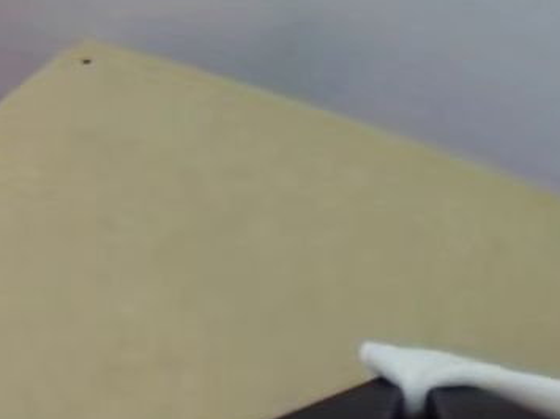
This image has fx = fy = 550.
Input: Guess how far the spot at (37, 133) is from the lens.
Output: About 29.0 centimetres
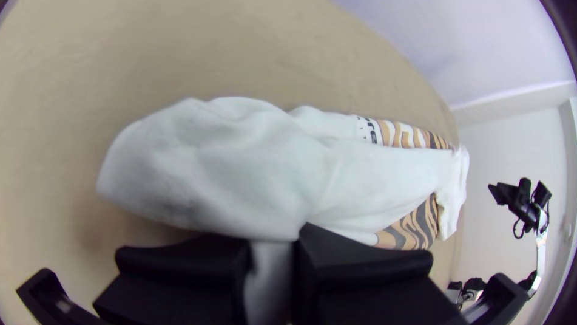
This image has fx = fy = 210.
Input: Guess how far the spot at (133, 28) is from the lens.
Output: About 8.0 centimetres
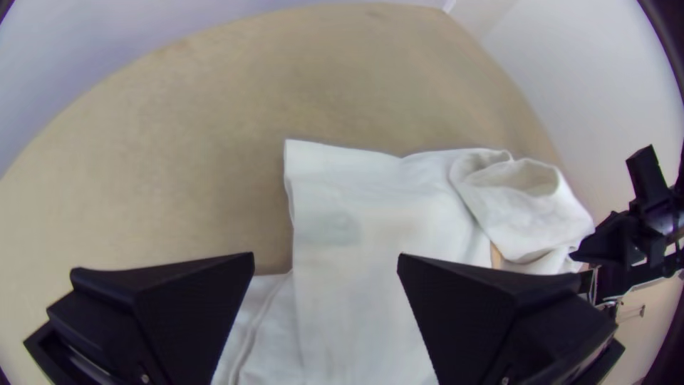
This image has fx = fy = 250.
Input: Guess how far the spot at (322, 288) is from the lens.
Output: About 16.5 centimetres
